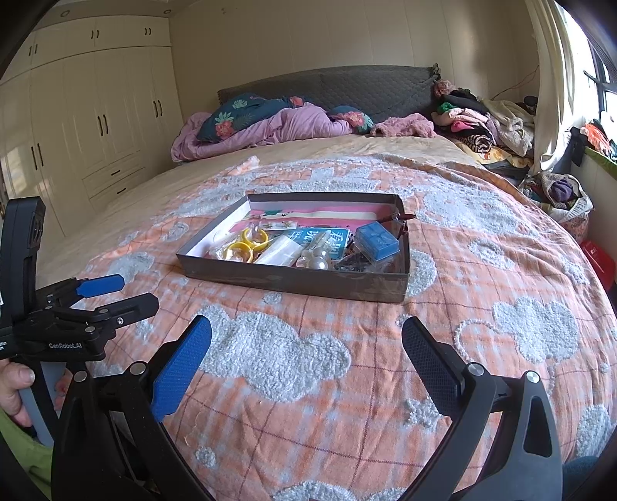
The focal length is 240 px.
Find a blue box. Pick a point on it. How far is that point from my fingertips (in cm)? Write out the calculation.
Where the fingertips would meet: at (308, 318), depth ≈ 12.9 cm
Blue box: at (376, 242), depth ≈ 23.2 cm
Ahead = object depth − fingertip depth = 23.2 − 12.9 = 10.3 cm
Right of the fingertips ≈ 6.9 cm
Down from the fingertips ≈ -4.7 cm
Distance = √(ahead² + right² + down²) = √(10.3² + 6.9² + (-4.7)²) = 13.3 cm
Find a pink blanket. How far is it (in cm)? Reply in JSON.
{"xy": [307, 122], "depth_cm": 139.4}
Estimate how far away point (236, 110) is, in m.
1.381
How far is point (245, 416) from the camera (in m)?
0.158
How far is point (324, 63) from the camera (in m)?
1.719
